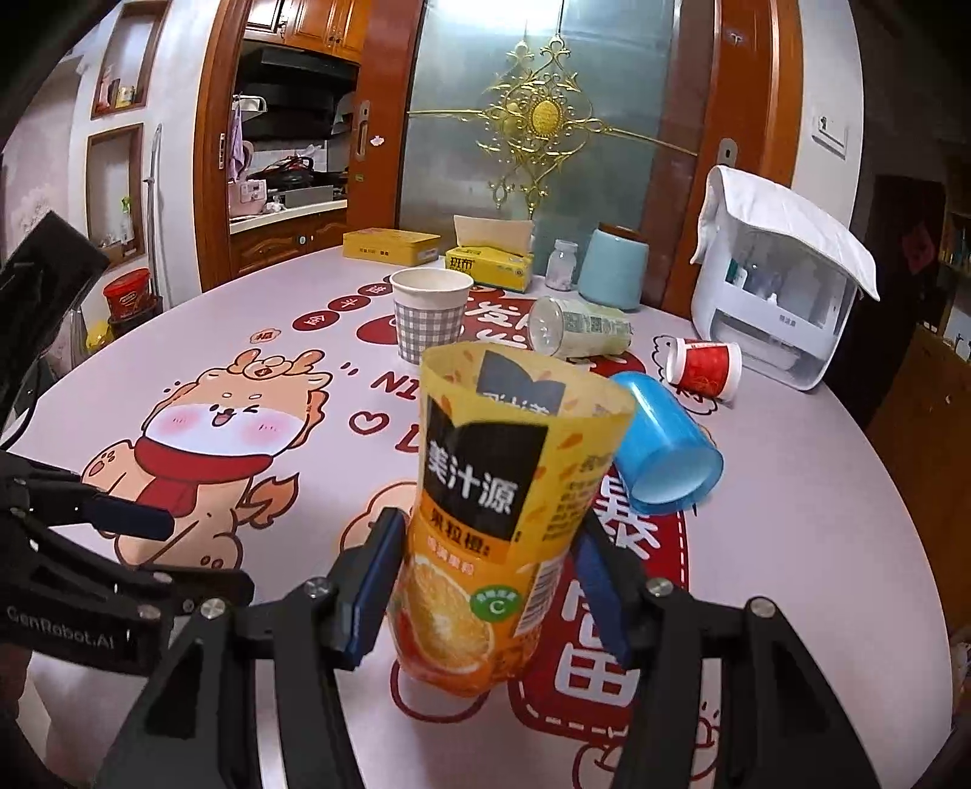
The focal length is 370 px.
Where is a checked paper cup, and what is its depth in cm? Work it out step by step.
Pixel: (430, 312)
Opposite edges: (394, 318), (465, 309)
Size in pixels = √((465 − 394)² + (318 − 309)²) = 72 px
Real size ≈ 6.1 cm
Depth = focal length × real size ÷ size in pixels = 370 × 6.1 ÷ 72 = 31.3 cm
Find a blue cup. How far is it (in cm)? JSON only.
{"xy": [664, 446], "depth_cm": 20.3}
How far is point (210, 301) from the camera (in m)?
0.446
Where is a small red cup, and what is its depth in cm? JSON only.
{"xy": [704, 367], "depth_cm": 34.9}
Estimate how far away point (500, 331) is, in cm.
43.5
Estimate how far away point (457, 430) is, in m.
0.081
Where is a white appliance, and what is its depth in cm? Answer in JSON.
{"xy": [783, 303], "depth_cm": 42.5}
